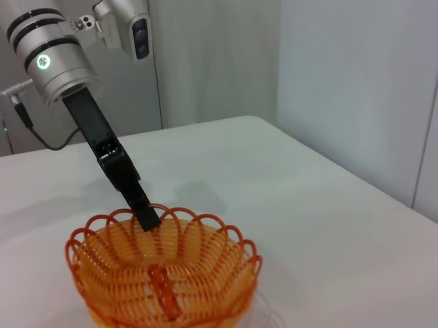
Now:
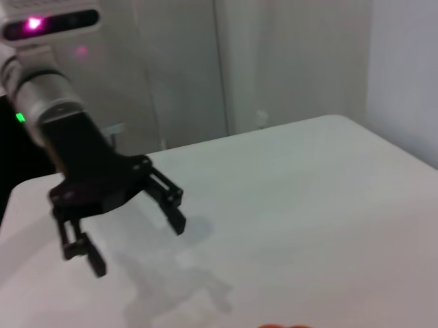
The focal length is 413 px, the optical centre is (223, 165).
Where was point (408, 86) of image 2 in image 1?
[308, 88]
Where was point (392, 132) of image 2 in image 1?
[298, 130]
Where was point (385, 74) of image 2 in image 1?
[291, 78]
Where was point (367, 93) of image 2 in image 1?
[278, 96]
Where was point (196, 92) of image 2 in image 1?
[132, 102]
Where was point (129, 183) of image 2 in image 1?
moved
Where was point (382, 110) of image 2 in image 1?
[289, 111]
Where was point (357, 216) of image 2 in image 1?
[257, 196]
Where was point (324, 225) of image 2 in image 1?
[227, 203]
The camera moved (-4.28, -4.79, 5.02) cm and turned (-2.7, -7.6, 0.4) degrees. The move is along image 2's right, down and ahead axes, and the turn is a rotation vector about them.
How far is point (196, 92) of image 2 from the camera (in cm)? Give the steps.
Same point in image 1: (132, 102)
Lens distortion: small
With the camera's turn undone = (132, 102) rotated by (2.7, 7.6, -0.4) degrees = (187, 84)
Disparity in x = 187 − 196 = -9 px, too small to triangulate
Depth ≈ 190.2 cm
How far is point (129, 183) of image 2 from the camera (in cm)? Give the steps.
Same point in image 1: it moved, so can't triangulate
Depth ≈ 34.2 cm
